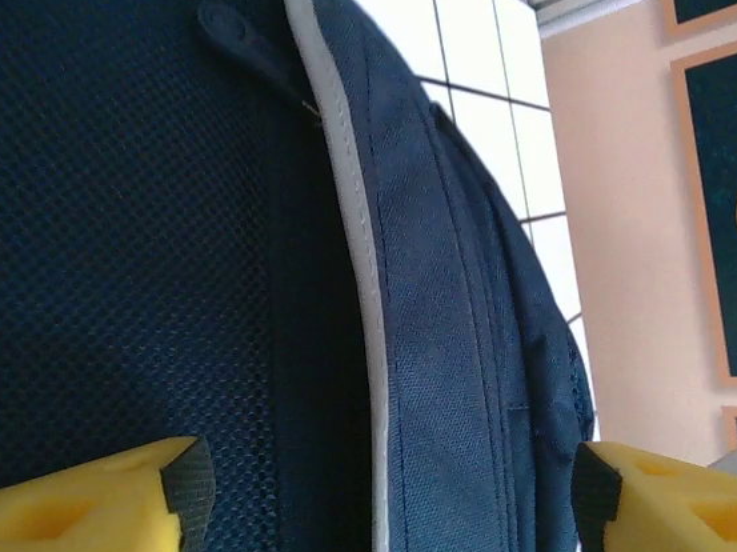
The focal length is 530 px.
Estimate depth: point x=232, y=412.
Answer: Approx. 0.109 m
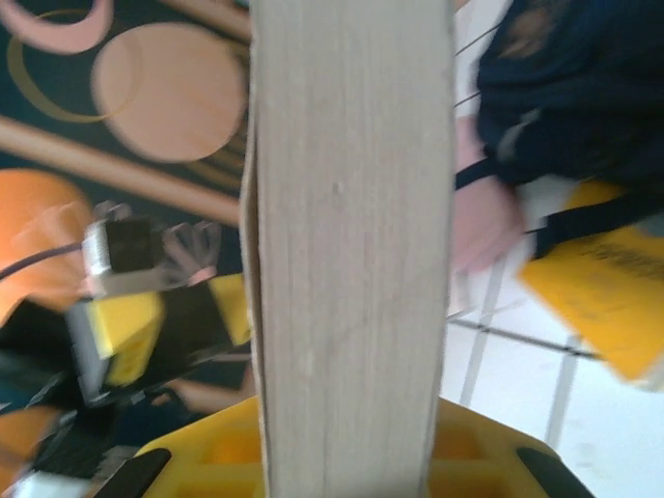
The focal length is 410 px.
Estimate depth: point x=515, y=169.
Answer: Approx. 0.370 m
